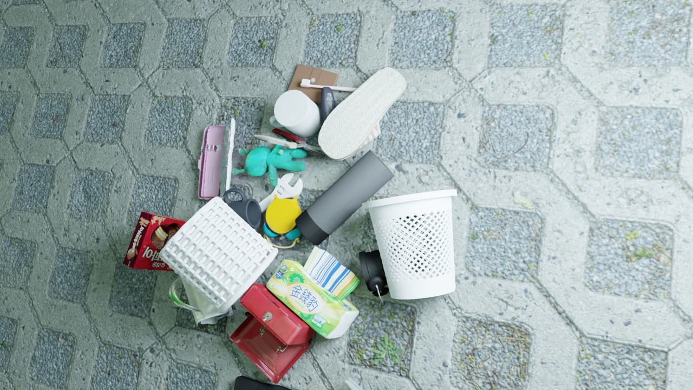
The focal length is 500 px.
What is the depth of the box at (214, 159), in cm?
129.3
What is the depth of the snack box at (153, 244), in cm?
125.5
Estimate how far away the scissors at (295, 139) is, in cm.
121.7
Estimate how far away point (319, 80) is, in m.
1.258
